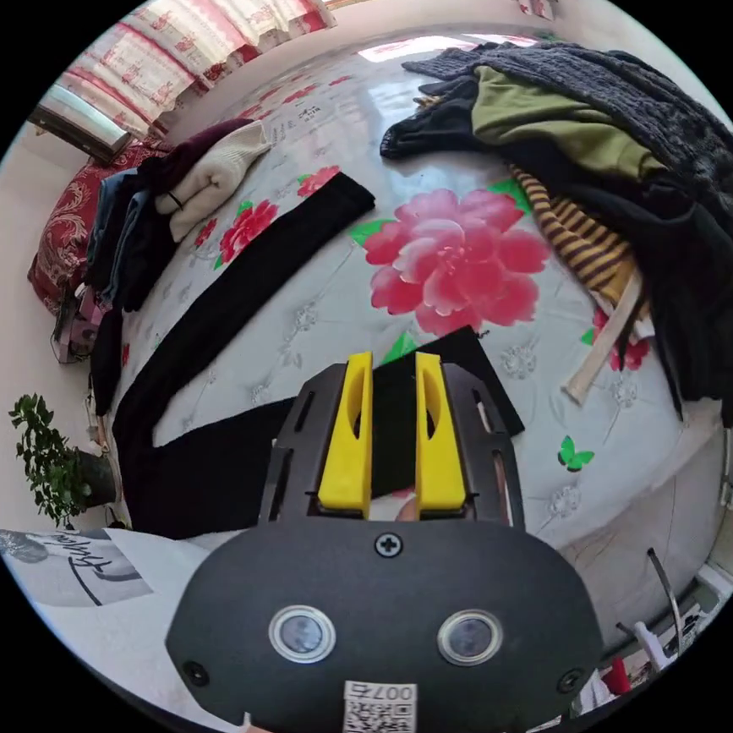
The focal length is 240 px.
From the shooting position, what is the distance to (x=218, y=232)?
0.472 meters

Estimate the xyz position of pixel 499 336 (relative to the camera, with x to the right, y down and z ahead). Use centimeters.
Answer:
(14.3, -3.2, 23.0)

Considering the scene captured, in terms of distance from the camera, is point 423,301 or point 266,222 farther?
point 266,222

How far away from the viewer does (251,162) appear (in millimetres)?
488

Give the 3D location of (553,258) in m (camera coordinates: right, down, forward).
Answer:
(0.224, -0.129, 0.212)

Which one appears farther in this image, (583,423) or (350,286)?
(350,286)

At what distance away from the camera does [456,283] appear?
0.830 feet

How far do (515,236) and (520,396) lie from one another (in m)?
0.195

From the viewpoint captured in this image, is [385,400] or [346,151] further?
[346,151]

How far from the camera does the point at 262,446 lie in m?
0.311

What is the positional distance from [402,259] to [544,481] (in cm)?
30.8

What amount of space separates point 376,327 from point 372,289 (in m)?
0.052

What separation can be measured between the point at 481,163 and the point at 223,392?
56.3 centimetres

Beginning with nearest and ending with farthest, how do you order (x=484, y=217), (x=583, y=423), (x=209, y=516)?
(x=583, y=423) < (x=484, y=217) < (x=209, y=516)

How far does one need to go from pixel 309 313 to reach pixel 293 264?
93 millimetres

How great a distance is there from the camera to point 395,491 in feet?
0.791

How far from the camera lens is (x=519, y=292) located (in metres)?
0.226

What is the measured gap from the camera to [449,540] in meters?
0.044

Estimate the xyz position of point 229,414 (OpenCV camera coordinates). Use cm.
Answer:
(-22.4, 7.9, 34.8)

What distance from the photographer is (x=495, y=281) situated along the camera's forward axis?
0.777 ft

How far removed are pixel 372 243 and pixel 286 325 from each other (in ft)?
0.551

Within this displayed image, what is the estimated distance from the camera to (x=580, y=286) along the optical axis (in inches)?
7.78

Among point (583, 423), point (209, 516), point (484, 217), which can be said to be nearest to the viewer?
point (583, 423)
